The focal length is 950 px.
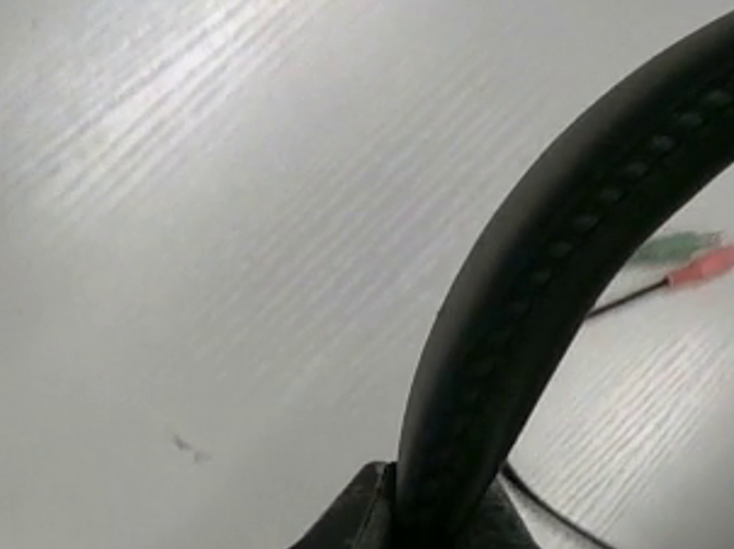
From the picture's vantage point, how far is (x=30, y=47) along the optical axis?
33.1cm

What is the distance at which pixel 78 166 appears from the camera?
329 millimetres

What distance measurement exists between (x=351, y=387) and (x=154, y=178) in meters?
0.097

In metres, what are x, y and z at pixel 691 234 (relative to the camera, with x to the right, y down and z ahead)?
(0.128, -0.016, 0.368)

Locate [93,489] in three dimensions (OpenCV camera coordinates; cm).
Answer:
(-8.9, 7.1, 31.5)

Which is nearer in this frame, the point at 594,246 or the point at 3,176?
the point at 594,246

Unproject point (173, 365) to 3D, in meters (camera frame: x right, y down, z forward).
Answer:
(-0.064, 0.031, 0.325)

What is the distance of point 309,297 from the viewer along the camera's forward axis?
33.7 cm

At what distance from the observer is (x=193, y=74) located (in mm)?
340

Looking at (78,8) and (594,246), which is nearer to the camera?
(594,246)

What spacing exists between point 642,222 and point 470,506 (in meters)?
0.038

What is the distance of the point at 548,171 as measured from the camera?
11.0 cm

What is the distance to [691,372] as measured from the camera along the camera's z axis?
1.183 ft

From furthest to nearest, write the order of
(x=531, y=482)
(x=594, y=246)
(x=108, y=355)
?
(x=531, y=482) → (x=108, y=355) → (x=594, y=246)

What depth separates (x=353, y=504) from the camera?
12.1cm

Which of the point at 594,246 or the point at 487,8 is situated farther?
the point at 487,8

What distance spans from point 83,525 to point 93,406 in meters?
0.039

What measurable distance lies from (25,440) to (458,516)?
0.239 meters

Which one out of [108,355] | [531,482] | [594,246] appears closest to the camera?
[594,246]

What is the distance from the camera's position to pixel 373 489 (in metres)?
0.126

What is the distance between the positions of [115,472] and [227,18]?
6.27 inches

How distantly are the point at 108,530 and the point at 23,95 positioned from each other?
0.144m

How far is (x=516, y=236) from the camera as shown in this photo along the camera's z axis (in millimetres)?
107
